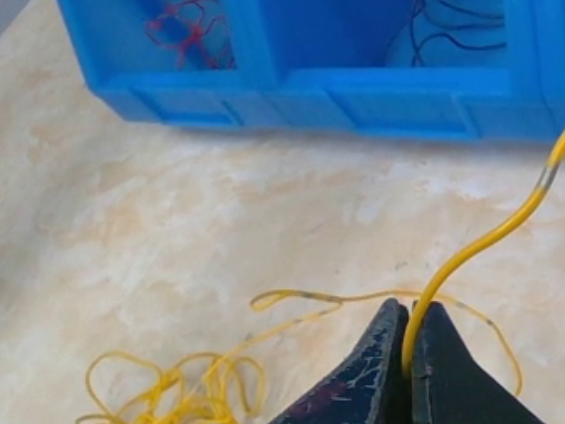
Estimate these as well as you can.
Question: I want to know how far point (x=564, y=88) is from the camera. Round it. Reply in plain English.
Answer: Point (x=564, y=88) sits about 26 centimeters away.

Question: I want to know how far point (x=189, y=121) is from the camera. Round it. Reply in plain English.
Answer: I'd estimate 45 centimeters.

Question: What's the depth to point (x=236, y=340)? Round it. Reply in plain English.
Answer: It's about 37 centimeters away.

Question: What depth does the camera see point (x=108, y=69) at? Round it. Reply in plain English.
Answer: I'd say 47 centimeters.

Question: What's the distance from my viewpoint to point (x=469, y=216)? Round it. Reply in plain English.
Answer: It's 32 centimeters away.

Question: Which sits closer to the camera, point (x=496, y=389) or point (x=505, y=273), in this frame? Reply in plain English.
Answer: It looks like point (x=496, y=389) is nearer.

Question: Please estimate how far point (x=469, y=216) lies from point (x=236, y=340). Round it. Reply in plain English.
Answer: Approximately 13 centimeters.

